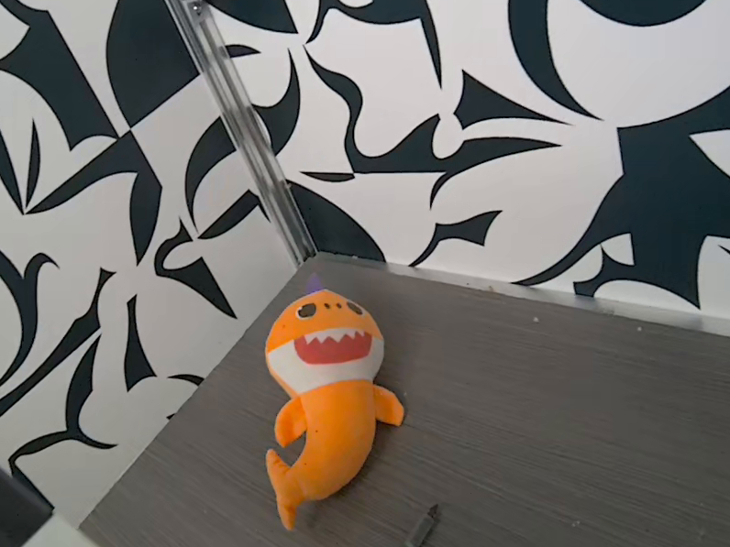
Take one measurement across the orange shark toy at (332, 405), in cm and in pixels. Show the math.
True span: about 11.8 cm
Edges: (285, 405), (402, 405)
Span in pixels = 402 - 285 = 117 px
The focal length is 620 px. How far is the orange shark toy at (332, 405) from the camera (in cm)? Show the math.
Distance from the camera = focal length * true span / span in pixels = 620 * 11.8 / 117 = 62.5 cm
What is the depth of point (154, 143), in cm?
79.7
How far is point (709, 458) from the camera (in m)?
0.474
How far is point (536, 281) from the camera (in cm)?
71.2
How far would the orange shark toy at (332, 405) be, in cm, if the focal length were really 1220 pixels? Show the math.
Distance from the camera = focal length * true span / span in pixels = 1220 * 11.8 / 117 = 123.0 cm
